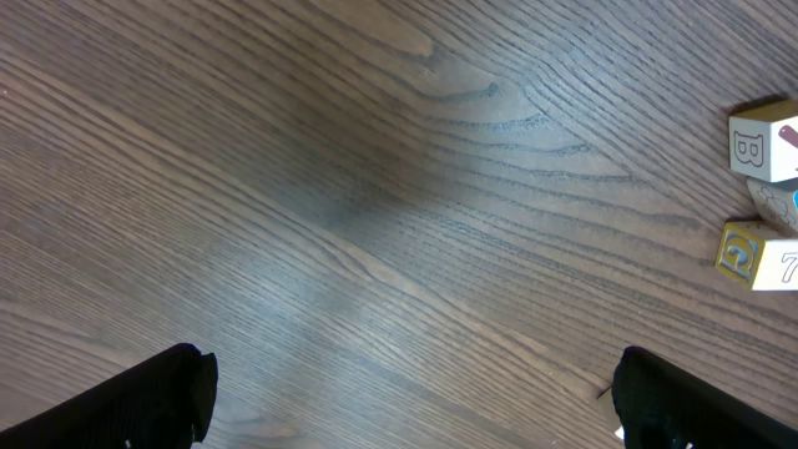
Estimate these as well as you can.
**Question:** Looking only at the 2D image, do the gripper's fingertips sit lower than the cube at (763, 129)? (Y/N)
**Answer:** Y.

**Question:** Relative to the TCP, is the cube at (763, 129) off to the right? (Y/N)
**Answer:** Y.

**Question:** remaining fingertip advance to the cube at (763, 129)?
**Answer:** 12.4 centimetres.

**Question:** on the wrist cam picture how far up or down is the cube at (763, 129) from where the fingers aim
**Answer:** Up 2.9 centimetres.

